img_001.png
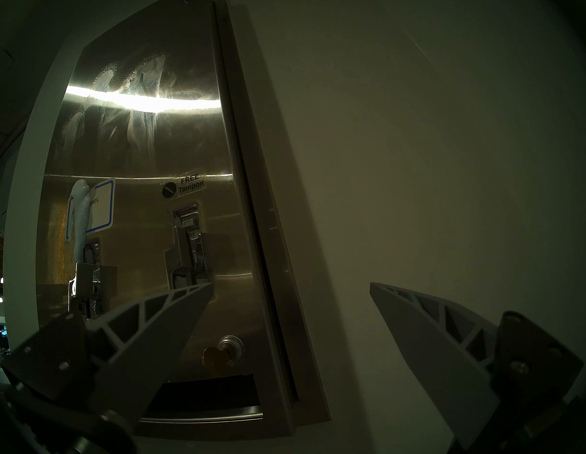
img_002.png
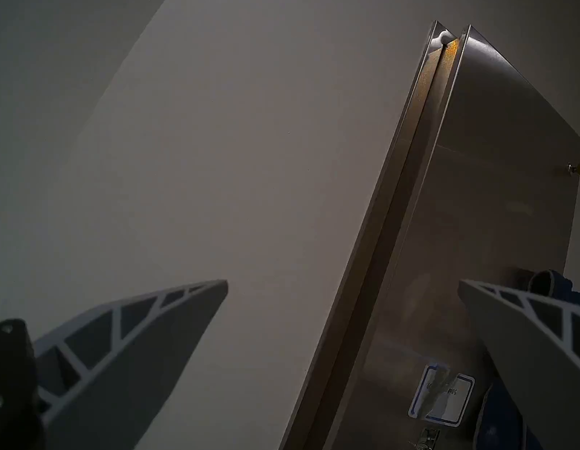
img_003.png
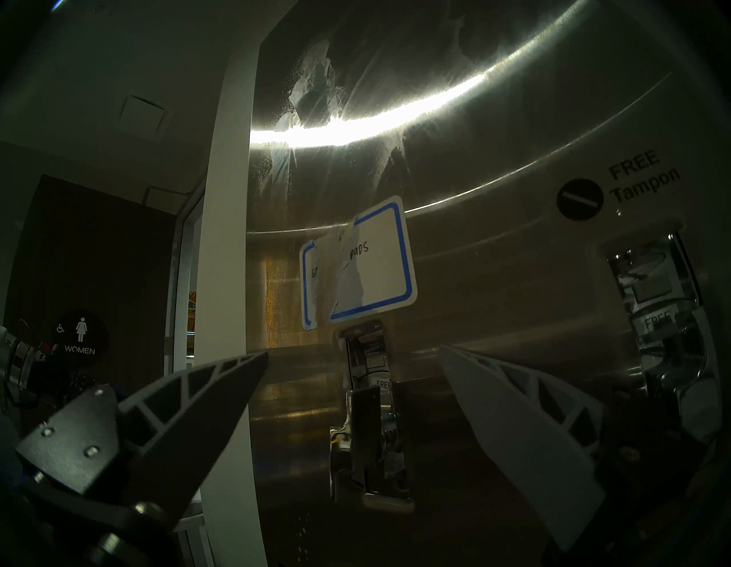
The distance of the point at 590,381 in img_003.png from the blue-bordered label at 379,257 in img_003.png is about 10.4 cm.
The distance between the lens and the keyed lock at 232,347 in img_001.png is 17.2 cm.
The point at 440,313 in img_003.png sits 11.9 cm from the camera.
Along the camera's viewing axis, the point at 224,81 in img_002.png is 33.3 cm out.
